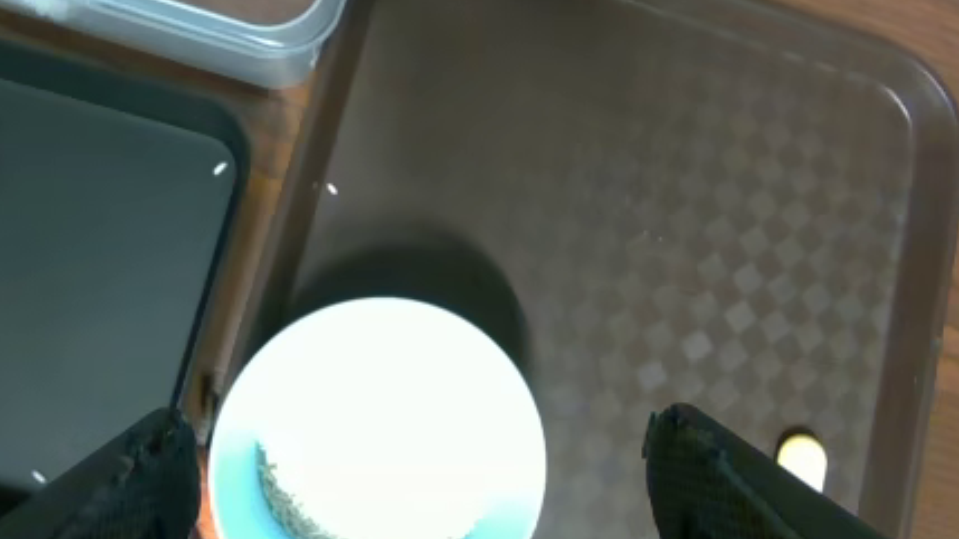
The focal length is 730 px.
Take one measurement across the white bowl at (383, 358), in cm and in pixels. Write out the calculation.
True size ≈ 12.1 cm
Opposite edges: (213, 443), (544, 443)
Size in the image = 544 - 213 = 331 px
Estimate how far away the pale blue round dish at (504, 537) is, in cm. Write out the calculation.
True size ≈ 12.1 cm
Opposite edges: (213, 443), (542, 443)
Size in the image = 542 - 213 = 329 px
Distance from the camera = focal length · true size / size in the image = 730 · 12.1 / 329 = 26.8 cm
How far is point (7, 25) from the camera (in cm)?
30.3
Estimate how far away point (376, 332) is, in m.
0.291
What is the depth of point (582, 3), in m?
0.340
